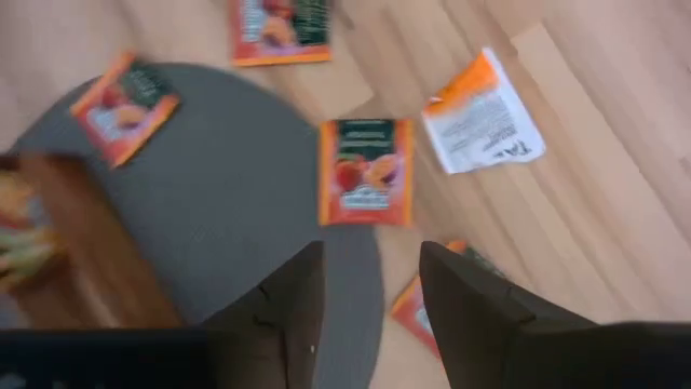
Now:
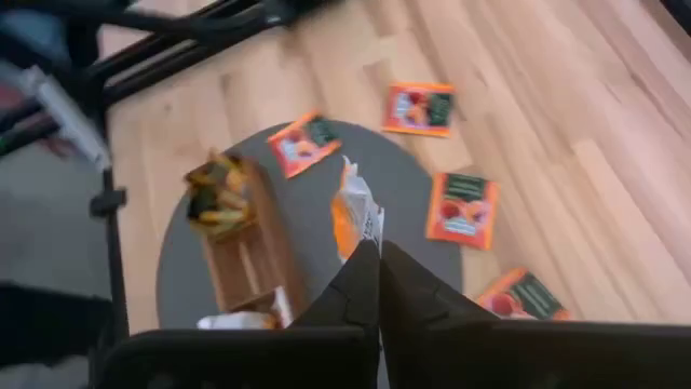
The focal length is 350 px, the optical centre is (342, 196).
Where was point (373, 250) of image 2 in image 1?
on the gripper
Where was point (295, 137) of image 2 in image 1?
[110, 101]
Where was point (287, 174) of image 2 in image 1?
[113, 162]
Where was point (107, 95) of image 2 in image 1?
out of view
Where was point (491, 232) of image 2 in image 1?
[411, 199]
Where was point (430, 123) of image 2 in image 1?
[301, 42]
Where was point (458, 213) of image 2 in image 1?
[361, 179]
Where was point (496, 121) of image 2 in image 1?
[398, 21]
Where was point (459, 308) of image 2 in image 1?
on the gripper
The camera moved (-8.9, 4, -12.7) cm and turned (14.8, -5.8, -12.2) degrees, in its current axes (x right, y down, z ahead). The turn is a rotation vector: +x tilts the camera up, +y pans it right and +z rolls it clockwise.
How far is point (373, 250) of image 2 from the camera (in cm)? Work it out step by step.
In image 1: it moves with the camera, so can't triangulate
Depth: about 9.6 cm
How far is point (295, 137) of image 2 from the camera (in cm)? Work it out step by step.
In image 1: (110, 101)
Lens distortion: small
Corrected for the turn = (110, 101) rotated by (-14.8, 5.8, 12.2) degrees = (181, 157)
Disparity in x = 181 - 295 = -114 px
Pixels from centre = 181 - 342 = -161 px
Depth = (focal length * move right - pixels from centre * move ahead) / disparity = (350 * (-8.9) - (-161) * (-12.7)) / (-114) = (-3115 - 2044.7) / (-114) = -5159.7 / (-114) = 45.3 cm
